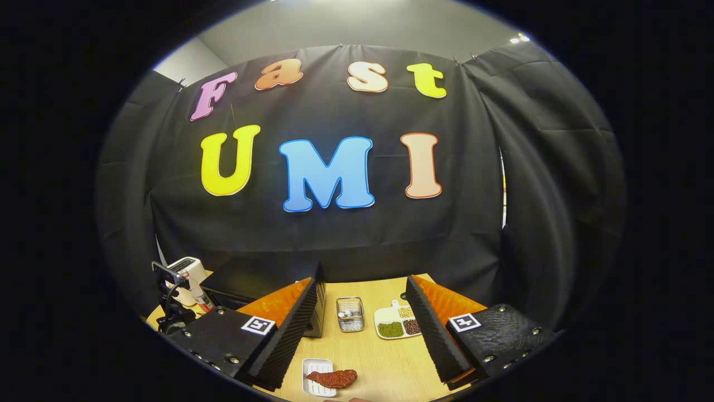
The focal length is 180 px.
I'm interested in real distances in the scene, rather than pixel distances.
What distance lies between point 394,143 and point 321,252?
0.548 m

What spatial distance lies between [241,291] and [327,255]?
36.9 cm

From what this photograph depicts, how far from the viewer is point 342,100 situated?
0.600 metres

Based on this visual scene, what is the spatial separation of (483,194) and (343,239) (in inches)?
25.61

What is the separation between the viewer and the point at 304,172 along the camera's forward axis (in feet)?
1.987

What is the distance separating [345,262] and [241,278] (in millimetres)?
390

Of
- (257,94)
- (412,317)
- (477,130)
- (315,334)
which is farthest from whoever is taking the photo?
(477,130)

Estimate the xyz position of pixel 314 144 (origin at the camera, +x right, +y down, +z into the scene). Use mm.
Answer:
(-155, -249, 602)

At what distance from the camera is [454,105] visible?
2.144 ft

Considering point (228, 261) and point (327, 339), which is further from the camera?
point (228, 261)

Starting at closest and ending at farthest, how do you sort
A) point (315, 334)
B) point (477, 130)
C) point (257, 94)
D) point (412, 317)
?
point (315, 334) < point (412, 317) < point (257, 94) < point (477, 130)

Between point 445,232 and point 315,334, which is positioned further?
point 445,232

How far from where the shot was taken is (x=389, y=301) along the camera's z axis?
0.519 metres

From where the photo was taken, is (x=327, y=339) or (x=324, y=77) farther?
(x=324, y=77)

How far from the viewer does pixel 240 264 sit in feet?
1.475

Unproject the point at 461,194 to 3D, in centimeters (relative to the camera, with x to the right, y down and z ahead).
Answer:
(44.7, -5.6, 67.6)

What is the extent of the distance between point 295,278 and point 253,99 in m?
0.792

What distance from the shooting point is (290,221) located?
617mm

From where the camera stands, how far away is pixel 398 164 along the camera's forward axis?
64.9 centimetres

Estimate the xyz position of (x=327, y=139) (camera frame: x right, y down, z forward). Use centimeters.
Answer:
(-11.0, -27.1, 60.7)

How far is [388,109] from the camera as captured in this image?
62.9cm

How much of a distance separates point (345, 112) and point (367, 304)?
0.791m

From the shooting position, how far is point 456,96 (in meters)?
0.652
